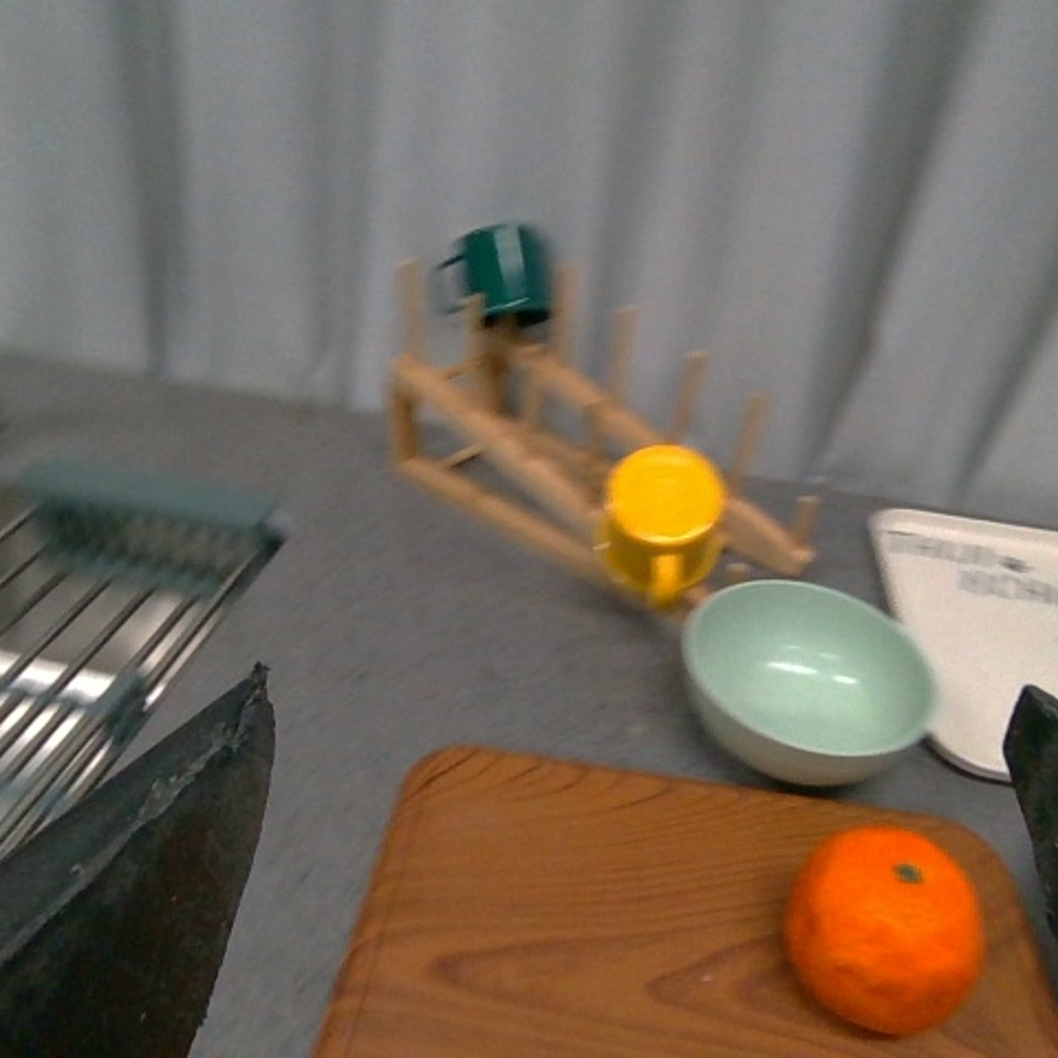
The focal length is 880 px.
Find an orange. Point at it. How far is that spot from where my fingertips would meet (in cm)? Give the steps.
Where the fingertips would meet: pixel (642, 701), depth ≈ 10.2 cm
Orange: pixel (884, 933), depth ≈ 33.5 cm
Ahead = object depth - fingertip depth = 33.5 - 10.2 = 23.3 cm
Right of the fingertips ≈ 11.7 cm
Down from the fingertips ≈ 13.2 cm
Total distance = √(ahead² + right² + down²) = √(23.3² + 11.7² + 13.2²) = 29.2 cm
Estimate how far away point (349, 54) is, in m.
0.661
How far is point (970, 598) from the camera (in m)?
0.647
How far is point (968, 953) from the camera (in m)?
0.338
